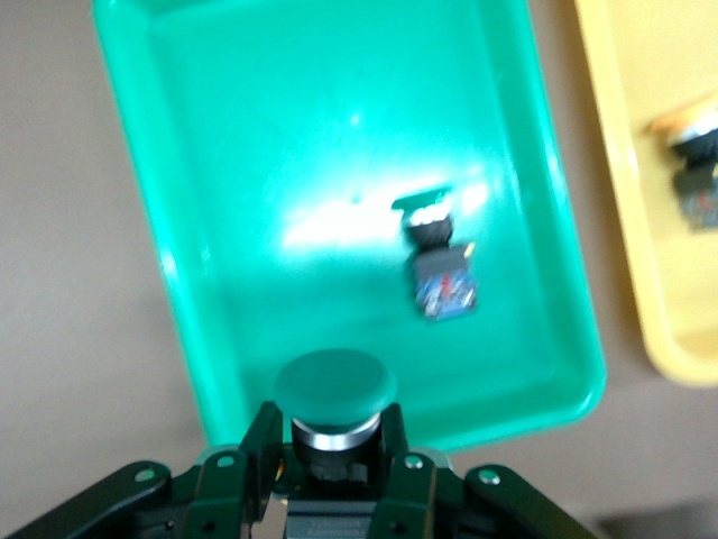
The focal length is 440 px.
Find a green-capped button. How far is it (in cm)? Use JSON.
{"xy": [328, 387], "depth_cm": 14.0}
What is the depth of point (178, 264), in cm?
26.7
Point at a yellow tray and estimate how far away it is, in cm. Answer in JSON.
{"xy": [652, 49], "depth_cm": 27.7}
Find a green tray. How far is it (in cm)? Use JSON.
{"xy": [283, 118], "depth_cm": 28.4}
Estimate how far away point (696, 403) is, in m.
0.291
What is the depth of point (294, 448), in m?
0.141
